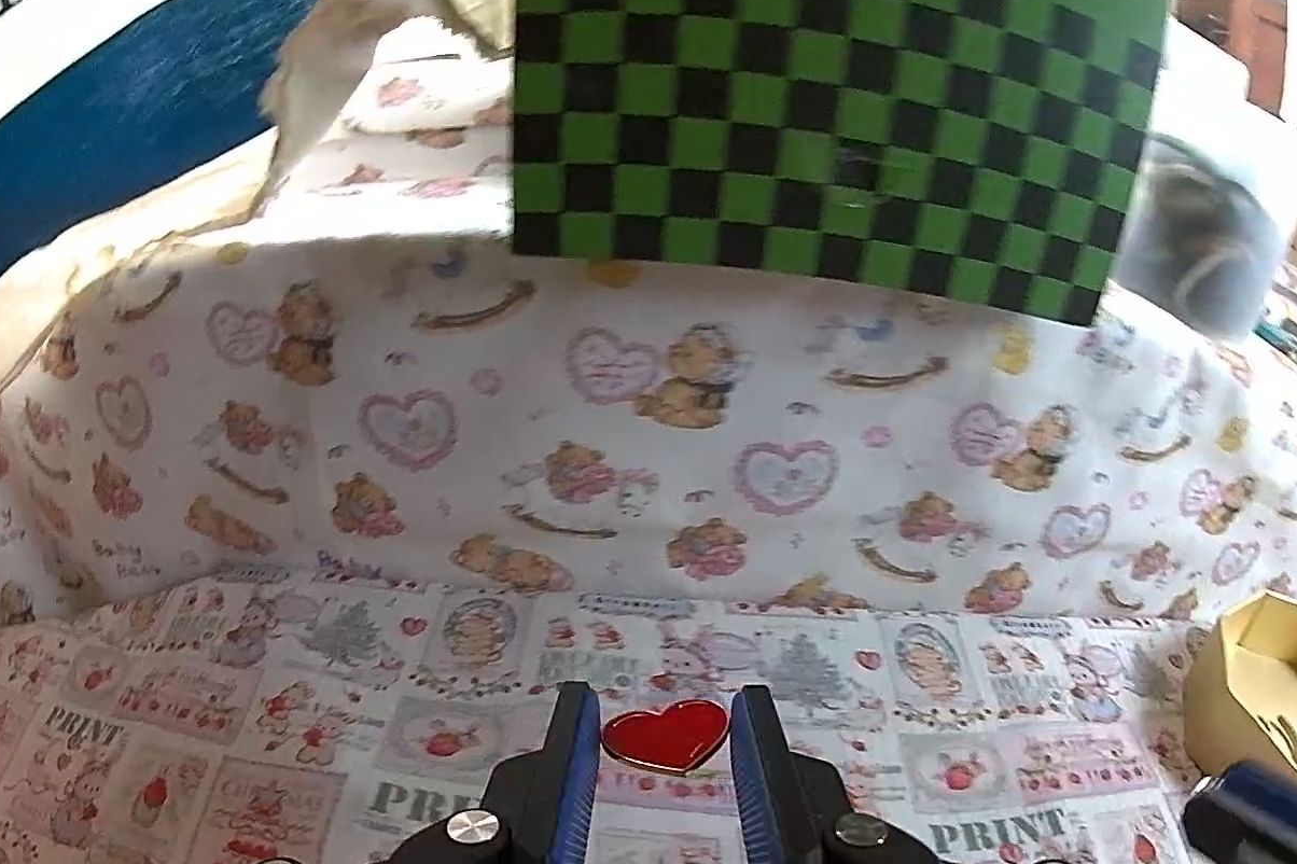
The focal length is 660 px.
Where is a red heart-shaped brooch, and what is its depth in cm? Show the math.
Position in the image: (674, 738)
Edges: (661, 709), (674, 774)
Size in pixels = √((674 − 661)² + (774 − 709)²) = 66 px
True size ≈ 1.3 cm
Depth = focal length × true size / size in pixels = 660 × 1.3 / 66 = 13.0 cm
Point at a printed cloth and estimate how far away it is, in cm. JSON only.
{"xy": [112, 763], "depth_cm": 17.3}
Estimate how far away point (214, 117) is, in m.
0.145
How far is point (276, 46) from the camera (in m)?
0.143
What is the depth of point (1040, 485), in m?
0.226
